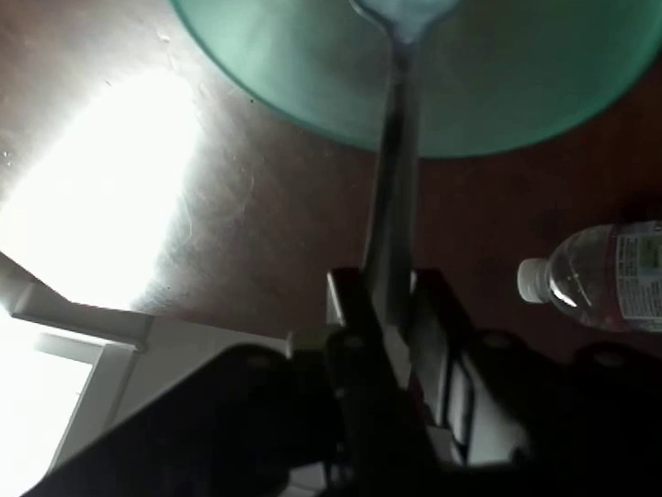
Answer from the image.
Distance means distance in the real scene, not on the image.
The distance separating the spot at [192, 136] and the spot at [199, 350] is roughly 1161 millimetres.
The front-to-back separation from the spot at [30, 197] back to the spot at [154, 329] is 982 millimetres.
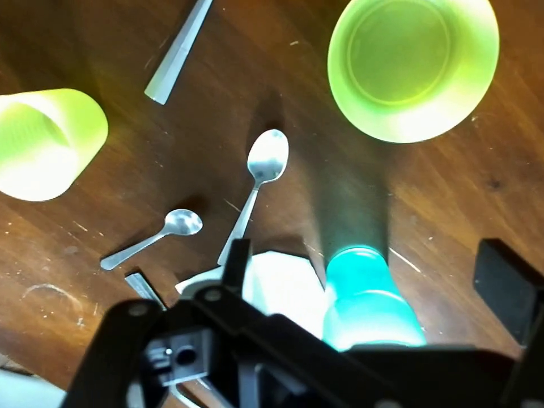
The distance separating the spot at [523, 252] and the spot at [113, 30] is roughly 437 millimetres.
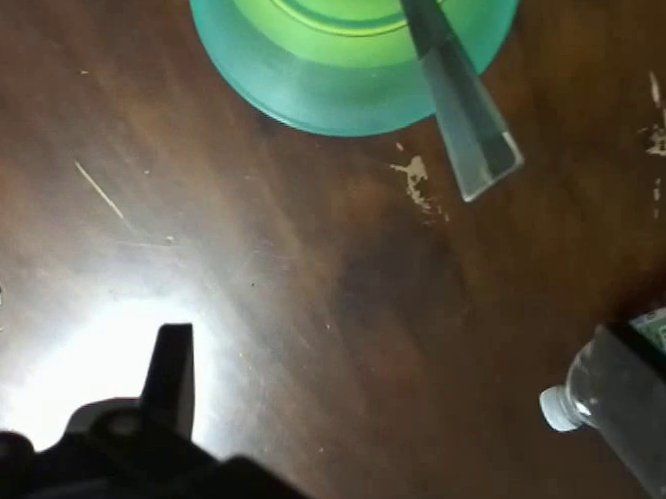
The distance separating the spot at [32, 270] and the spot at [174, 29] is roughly 220 millimetres.
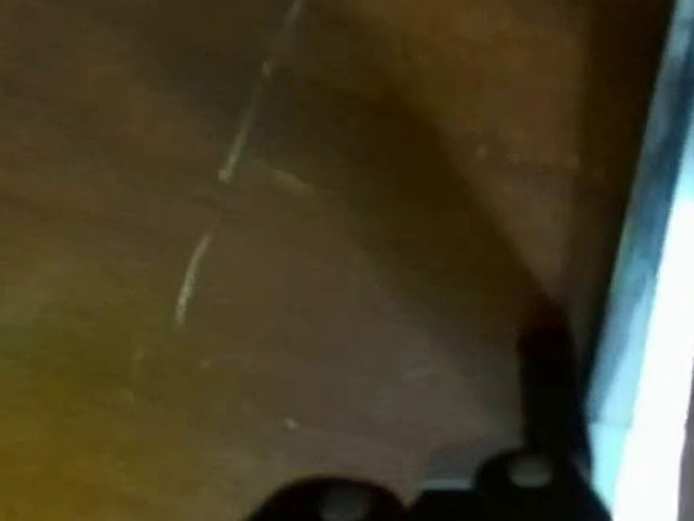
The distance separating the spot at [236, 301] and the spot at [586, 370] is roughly 47 millimetres.
